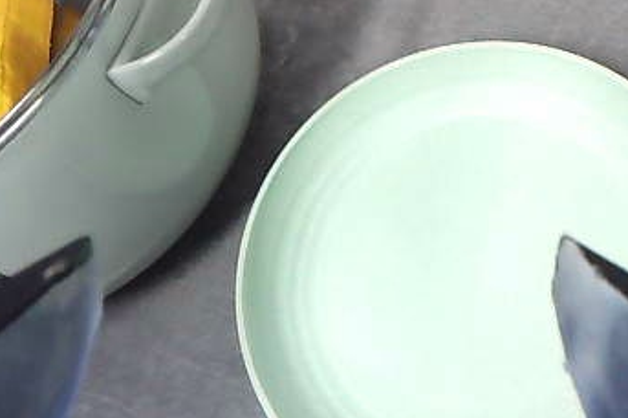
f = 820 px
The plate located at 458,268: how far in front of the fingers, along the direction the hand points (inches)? Roughly 7 in ahead of the tips.
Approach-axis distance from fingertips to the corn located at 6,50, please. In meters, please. Roughly 0.27 m.
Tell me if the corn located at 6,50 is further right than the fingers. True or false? False.
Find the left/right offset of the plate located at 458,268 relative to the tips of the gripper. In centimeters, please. It comes to 6 cm right.
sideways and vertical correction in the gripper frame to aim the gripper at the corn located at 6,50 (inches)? Move the gripper 6 in left and 2 in down.
